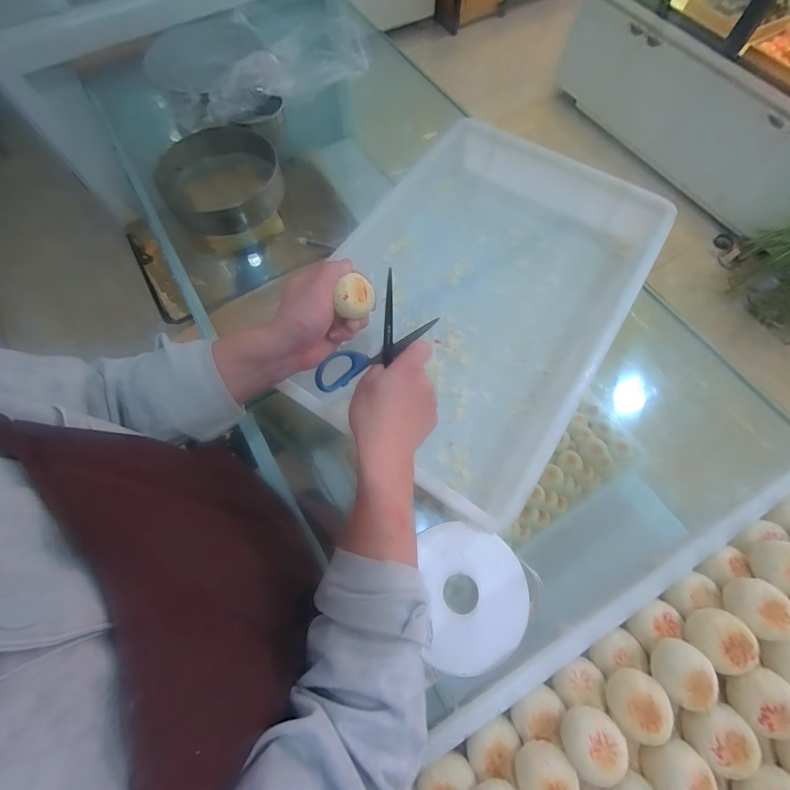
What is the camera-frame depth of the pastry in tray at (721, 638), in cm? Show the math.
Edge pixels: (694, 611), (751, 669)
Real size across the view ~ 7.3 cm
Apparent size = sqrt((751 - 694)**2 + (669 - 611)**2) = 81 px
Focal length ~ 350 px
Distance = focal length * real size / apparent size = 350 * 7.3 / 81 = 31.5 cm
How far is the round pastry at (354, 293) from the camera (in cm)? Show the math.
Edge pixels: (354, 271), (354, 320)
Real size across the view ~ 5.0 cm
Apparent size = 320 - 271 = 49 px
Distance = focal length * real size / apparent size = 350 * 5.0 / 49 = 35.7 cm
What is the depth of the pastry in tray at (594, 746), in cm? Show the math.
Edge pixels: (570, 707), (618, 783)
Real size across the view ~ 7.3 cm
Apparent size = sqrt((618 - 570)**2 + (783 - 707)**2) = 90 px
Distance = focal length * real size / apparent size = 350 * 7.3 / 90 = 28.4 cm
